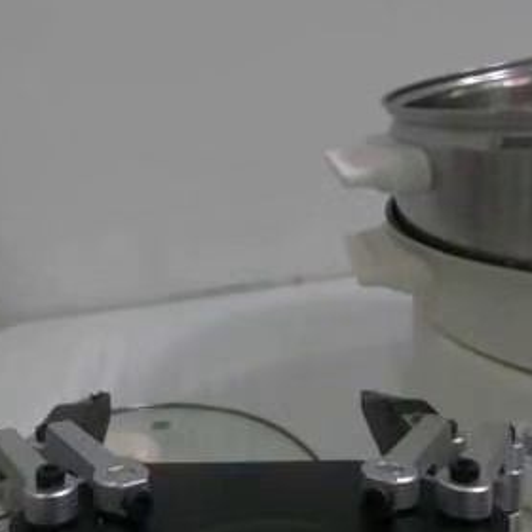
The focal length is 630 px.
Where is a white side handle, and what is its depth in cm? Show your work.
Location: (382, 164)
Opposite edges: (329, 164), (430, 164)
Apparent size = 430 - 329 = 101 px
True size ≈ 5.6 cm
Distance = focal length * true size / apparent size = 630 * 5.6 / 101 = 34.9 cm
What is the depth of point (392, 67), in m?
0.638
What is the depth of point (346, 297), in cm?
65.6
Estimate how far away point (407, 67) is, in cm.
63.7
